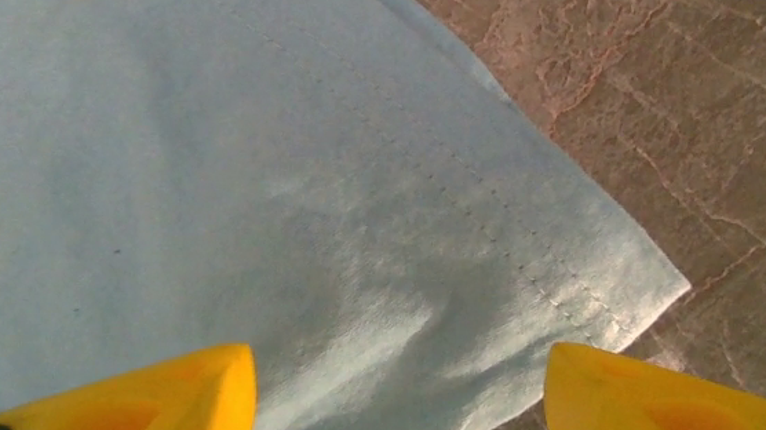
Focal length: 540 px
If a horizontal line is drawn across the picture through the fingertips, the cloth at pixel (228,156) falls above it.
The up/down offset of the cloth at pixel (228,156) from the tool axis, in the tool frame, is 2.1 centimeters up.
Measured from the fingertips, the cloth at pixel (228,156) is 6.0 centimeters away.
